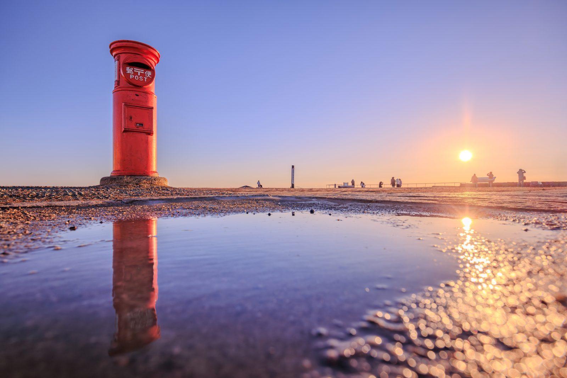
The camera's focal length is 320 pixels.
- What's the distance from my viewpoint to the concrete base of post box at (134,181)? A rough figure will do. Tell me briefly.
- Around 3.1 metres.
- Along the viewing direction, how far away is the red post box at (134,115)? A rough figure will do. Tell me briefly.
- Close to 3.1 metres.
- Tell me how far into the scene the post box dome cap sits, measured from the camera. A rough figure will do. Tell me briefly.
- Estimated at 3.1 metres.
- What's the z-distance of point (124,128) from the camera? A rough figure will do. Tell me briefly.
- Maybe 3.1 metres.
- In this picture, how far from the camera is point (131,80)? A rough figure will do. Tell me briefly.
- 3.1 metres, roughly.
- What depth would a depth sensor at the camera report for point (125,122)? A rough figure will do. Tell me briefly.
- I'd say 3.1 metres.
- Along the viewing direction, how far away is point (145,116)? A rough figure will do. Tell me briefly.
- 3.2 metres, roughly.
